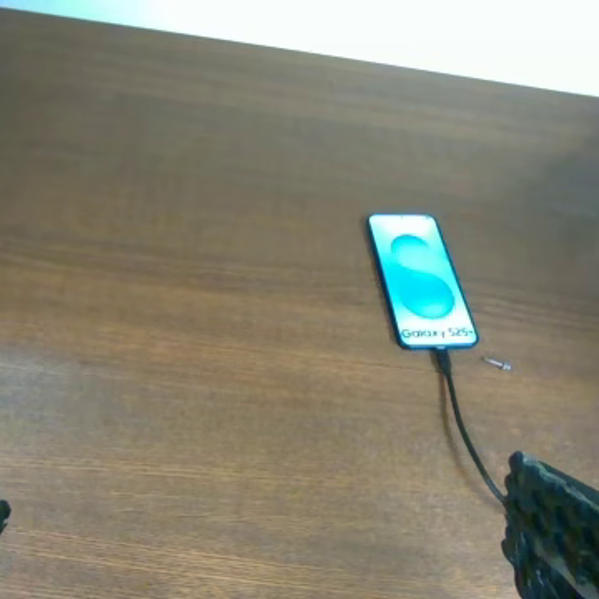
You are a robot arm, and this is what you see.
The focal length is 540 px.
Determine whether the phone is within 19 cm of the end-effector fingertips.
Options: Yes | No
No
